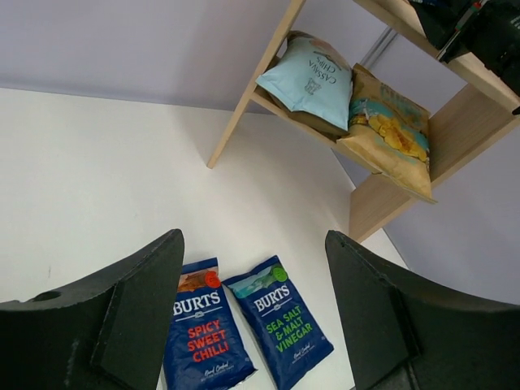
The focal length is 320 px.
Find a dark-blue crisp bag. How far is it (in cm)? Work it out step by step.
Pixel: (293, 341)
Endpoints: (254, 268), (307, 371)
Apparent size = sqrt((307 - 254)^2 + (371 - 268)^2) = 116 px
Physical size ≈ 18.9 cm
Distance from the camera = focal length * physical size / apparent size = 320 * 18.9 / 116 = 52.1 cm
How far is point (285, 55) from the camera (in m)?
0.560
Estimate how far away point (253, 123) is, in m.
0.891
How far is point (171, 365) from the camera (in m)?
0.419
